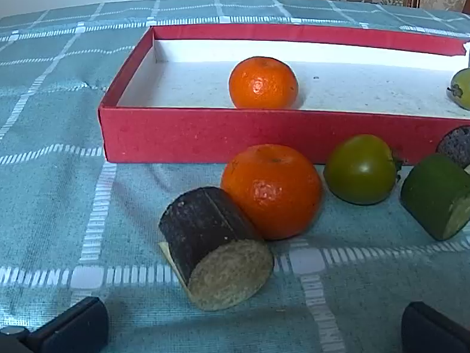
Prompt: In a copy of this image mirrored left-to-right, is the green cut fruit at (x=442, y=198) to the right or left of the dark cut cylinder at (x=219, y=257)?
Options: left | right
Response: left

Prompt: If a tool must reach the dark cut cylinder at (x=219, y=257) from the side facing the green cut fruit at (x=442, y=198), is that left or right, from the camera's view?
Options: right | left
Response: right

